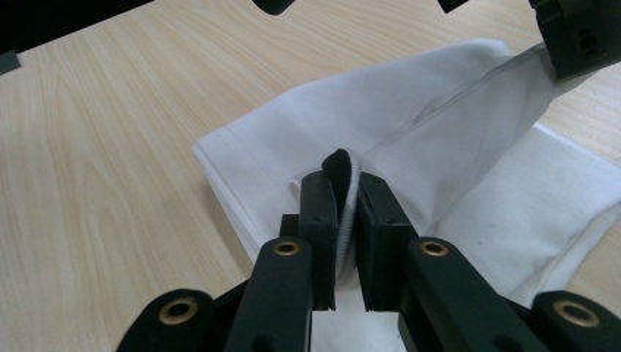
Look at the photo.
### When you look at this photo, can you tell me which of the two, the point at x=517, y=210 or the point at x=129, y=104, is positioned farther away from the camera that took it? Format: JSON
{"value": "point at x=129, y=104"}

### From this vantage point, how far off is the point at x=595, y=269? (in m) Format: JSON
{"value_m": 0.145}

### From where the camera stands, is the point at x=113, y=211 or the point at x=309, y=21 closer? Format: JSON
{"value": "point at x=113, y=211"}

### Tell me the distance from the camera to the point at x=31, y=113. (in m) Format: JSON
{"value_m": 0.279}

